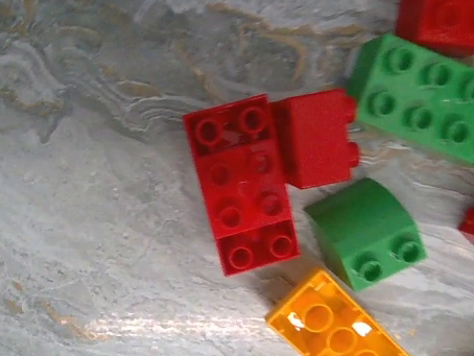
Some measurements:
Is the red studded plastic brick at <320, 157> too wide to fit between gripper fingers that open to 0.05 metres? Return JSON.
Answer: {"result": false}
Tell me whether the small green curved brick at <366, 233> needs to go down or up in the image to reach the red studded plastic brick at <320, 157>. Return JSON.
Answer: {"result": "up"}
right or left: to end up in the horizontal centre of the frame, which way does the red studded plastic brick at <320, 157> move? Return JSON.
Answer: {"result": "left"}
